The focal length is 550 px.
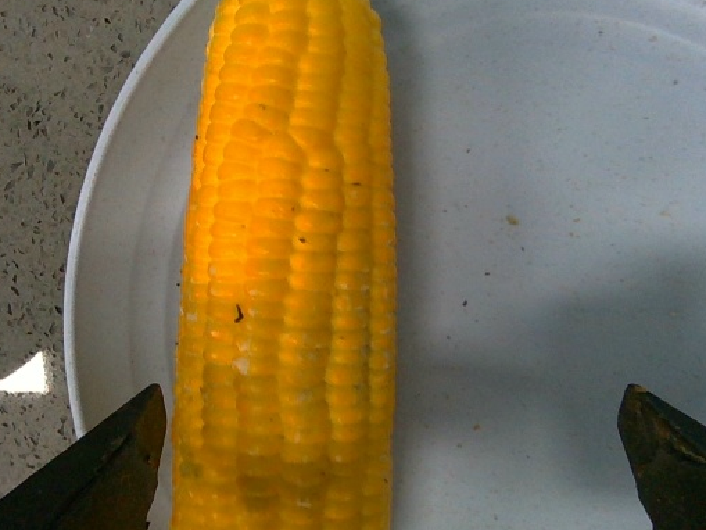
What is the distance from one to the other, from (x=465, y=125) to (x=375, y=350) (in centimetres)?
6.4

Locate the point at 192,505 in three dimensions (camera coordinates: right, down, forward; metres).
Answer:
(-0.030, 0.046, 0.102)

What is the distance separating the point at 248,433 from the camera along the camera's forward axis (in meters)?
0.100

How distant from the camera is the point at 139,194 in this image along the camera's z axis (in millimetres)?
133

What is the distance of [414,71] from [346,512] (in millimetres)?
102

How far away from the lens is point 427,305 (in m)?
0.141

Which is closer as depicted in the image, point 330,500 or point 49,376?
point 330,500

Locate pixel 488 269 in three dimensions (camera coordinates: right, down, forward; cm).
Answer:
(3.4, 0.1, 13.9)

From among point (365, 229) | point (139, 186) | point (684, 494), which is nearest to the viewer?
point (684, 494)

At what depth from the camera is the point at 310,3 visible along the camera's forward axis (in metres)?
0.107

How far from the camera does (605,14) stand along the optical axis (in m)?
0.131

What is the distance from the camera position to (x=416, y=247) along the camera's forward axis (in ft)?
0.461

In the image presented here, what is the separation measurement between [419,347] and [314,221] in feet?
0.180

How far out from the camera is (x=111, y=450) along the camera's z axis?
0.079 metres

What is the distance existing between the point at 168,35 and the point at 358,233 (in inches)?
2.48

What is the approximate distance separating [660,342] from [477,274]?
4.6 centimetres

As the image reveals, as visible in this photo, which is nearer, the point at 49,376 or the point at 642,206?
the point at 642,206

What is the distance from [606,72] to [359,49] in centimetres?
6.4

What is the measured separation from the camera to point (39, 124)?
6.37 inches

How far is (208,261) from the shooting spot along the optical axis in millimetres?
104

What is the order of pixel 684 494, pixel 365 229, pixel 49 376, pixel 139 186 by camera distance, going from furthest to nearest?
1. pixel 49 376
2. pixel 139 186
3. pixel 365 229
4. pixel 684 494

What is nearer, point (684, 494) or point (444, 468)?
point (684, 494)

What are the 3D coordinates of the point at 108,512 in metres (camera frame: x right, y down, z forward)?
(-0.036, 0.036, 0.078)
